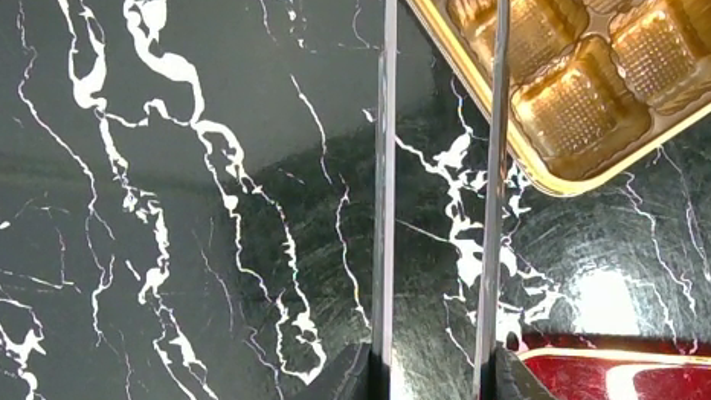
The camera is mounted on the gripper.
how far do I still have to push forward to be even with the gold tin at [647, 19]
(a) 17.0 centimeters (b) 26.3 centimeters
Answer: a
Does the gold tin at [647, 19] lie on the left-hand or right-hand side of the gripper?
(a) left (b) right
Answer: b
